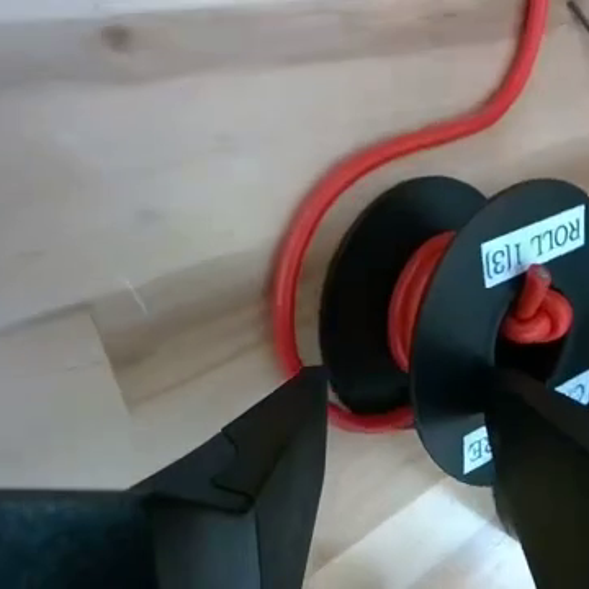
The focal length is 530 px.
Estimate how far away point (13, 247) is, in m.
0.085
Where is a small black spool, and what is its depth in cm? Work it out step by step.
Position in the image: (431, 205)
Edges: (358, 411), (588, 197)
Span in the image = √((588 − 358)² + (411 − 197)²) = 314 px
Real span ≈ 7.3 cm
Depth = focal length × real span / span in the image = 530 × 7.3 / 314 = 12.3 cm
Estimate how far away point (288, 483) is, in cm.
7.1
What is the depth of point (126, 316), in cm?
9.7
